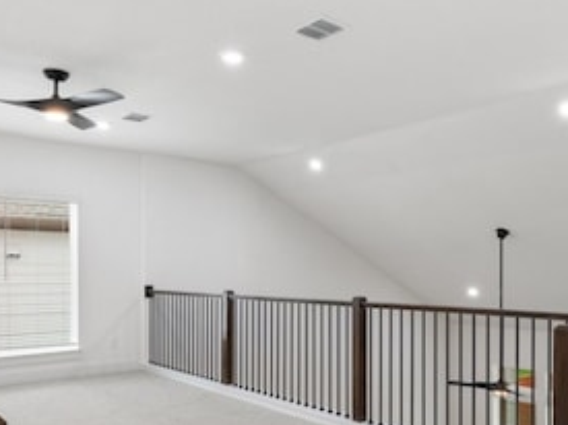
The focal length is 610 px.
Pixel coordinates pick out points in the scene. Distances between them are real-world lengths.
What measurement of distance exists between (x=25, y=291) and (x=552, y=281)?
6.29 metres

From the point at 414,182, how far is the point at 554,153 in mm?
1918

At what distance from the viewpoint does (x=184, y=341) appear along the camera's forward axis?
7272 millimetres

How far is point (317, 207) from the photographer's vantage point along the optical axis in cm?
910

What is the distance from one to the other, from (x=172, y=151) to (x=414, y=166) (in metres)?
3.05

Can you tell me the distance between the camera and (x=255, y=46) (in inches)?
174

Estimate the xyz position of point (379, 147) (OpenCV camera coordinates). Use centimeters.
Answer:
(111, -71, 703)

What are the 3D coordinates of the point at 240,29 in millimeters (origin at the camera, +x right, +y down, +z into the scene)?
(-256, -1150, 4141)

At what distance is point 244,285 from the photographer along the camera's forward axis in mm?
8805

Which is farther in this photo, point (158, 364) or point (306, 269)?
point (306, 269)

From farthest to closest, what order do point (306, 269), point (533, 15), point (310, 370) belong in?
point (306, 269), point (310, 370), point (533, 15)

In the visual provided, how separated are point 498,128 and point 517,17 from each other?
216 centimetres

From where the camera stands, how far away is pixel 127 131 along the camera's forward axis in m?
6.90

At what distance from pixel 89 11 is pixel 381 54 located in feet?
6.34

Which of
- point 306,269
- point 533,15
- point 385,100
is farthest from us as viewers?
point 306,269

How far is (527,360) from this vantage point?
385 inches

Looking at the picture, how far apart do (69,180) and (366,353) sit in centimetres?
435

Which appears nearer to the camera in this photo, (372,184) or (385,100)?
(385,100)

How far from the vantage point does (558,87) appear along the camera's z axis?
4944 millimetres

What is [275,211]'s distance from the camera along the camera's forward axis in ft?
30.4

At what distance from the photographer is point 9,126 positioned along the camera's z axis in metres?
6.76

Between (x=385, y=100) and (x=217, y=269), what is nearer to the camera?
(x=385, y=100)

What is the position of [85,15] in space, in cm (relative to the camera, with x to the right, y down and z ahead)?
(-117, -116, 398)
